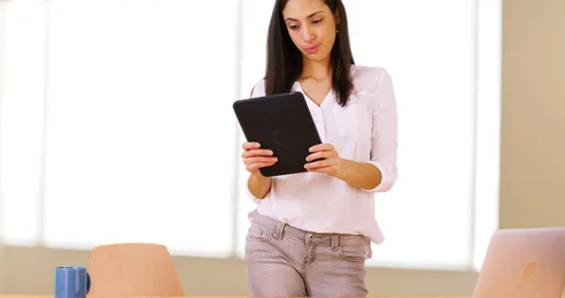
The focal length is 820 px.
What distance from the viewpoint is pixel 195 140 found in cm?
571

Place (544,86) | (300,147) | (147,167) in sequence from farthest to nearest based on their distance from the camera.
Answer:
1. (147,167)
2. (544,86)
3. (300,147)

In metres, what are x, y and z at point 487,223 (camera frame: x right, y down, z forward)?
(1.26, 0.46, 5.05)

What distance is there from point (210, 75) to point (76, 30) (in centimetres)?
114

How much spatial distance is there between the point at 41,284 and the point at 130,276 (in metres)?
3.49

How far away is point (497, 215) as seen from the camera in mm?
4817

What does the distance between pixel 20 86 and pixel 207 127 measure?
1.54 metres

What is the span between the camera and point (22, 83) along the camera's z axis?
6.14 metres

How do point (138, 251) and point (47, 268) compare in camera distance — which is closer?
point (138, 251)

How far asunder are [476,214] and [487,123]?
0.57m

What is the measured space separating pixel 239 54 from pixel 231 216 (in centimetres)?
111

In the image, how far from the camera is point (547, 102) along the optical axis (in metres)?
4.72

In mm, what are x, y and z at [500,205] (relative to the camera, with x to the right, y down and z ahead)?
(1268, 328, 4786)

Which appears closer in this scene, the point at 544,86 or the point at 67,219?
the point at 544,86

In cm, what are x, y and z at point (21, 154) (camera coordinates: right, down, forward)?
(-195, 4, 612)

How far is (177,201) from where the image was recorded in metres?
5.75

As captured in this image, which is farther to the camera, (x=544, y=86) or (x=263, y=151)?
(x=544, y=86)

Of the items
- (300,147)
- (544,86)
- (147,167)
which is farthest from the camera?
(147,167)

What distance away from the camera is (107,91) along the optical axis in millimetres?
5929

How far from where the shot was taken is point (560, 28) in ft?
15.4

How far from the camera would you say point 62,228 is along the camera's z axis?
605 cm

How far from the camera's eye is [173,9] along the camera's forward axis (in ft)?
19.0

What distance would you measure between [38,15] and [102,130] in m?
1.02
